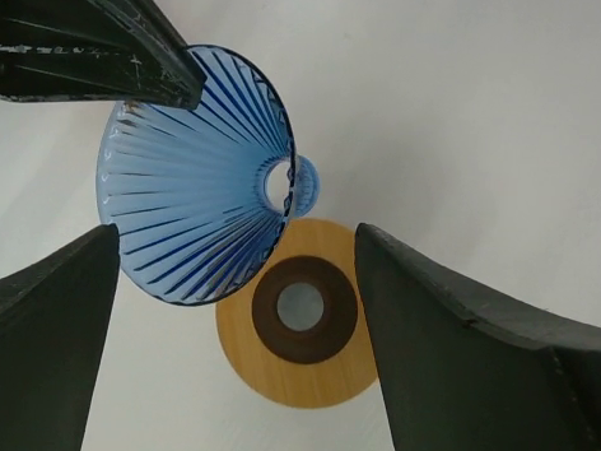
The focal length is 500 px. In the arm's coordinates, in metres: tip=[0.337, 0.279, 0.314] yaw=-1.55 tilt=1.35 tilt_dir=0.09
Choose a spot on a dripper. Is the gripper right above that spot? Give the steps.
Dripper: pixel (195, 189)
Where the gripper would land: (326, 328)
Gap right in the image: about -0.033 m
Gap up in the image: about 0.041 m
Image right, in the arm's axes = (cos(yaw), sin(yaw)) = (cos(-1.55), sin(-1.55)) = (0.021, -1.000)
Image up, in the arm's axes = (-sin(yaw), cos(yaw)) = (1.000, 0.021)
Move = gap right * image right + gap up * image up = -0.033 * (0.021, -1.000) + 0.041 * (1.000, 0.021) = (0.040, 0.034) m
Goal = tip + move = (0.337, 0.279) + (0.040, 0.034) = (0.377, 0.313) m
Distance to move = sqrt(0.040^2 + 0.034^2) = 0.052 m
Lined up (within 0.02 m)? 0.052 >= 0.02, so no
